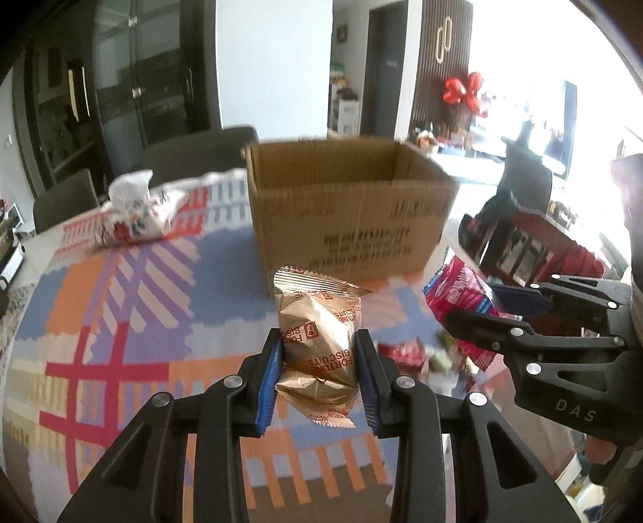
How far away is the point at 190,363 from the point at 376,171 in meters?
0.367

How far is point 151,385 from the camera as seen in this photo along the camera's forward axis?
0.208m

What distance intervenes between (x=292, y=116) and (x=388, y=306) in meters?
1.255

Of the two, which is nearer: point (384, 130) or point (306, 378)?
point (306, 378)

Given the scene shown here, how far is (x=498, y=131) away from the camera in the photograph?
2173mm

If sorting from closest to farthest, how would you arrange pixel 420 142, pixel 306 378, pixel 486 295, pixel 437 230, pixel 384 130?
pixel 306 378 < pixel 486 295 < pixel 437 230 < pixel 420 142 < pixel 384 130

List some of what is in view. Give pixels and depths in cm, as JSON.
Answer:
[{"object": "crinkled gold foil biscuit packet", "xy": [318, 342], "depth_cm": 10.0}, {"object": "patchwork-patterned worktop", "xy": [121, 322], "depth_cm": 25.8}]

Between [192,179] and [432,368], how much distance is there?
0.658 m

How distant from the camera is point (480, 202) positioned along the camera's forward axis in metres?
2.020

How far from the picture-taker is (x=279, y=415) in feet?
0.671

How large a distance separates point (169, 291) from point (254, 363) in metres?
0.280

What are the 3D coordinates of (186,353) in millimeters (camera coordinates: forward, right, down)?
(242, -150, 90)

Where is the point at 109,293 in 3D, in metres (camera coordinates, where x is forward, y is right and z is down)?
(0.290, -0.335, 0.031)

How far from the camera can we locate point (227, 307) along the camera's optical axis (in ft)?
0.949

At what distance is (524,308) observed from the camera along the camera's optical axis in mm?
115

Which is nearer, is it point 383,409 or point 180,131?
point 383,409

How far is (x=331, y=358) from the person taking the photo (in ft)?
0.322

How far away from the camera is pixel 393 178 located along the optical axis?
36.9cm
